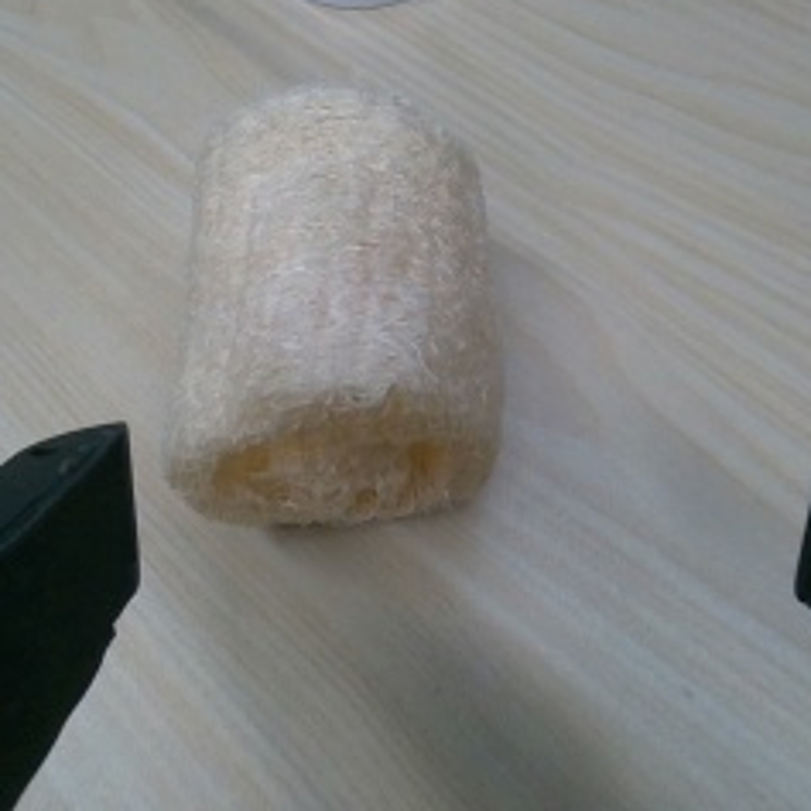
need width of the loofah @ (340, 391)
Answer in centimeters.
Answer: 5.5 cm
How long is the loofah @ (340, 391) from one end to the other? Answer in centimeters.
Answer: 8.5 cm
